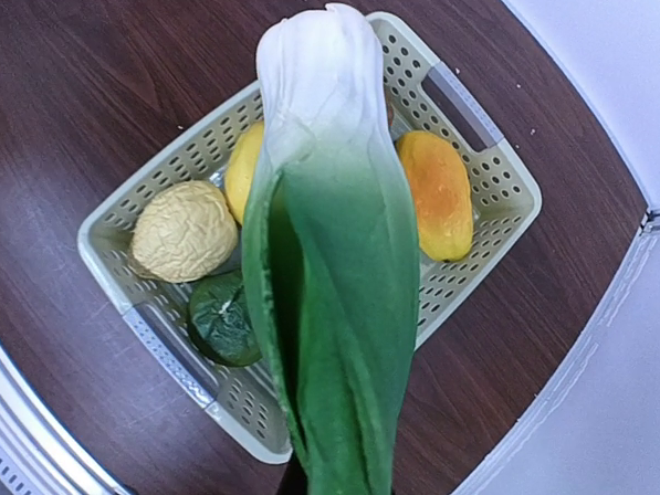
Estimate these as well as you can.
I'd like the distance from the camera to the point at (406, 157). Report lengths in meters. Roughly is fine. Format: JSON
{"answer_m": 0.30}
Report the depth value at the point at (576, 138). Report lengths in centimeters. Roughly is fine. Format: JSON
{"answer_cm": 39}
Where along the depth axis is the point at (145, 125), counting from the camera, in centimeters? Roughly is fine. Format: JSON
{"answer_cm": 30}
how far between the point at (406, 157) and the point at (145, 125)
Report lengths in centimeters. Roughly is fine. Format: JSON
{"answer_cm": 23}
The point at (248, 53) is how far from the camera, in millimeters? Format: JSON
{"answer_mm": 322}
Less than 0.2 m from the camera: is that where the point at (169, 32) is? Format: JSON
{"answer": false}
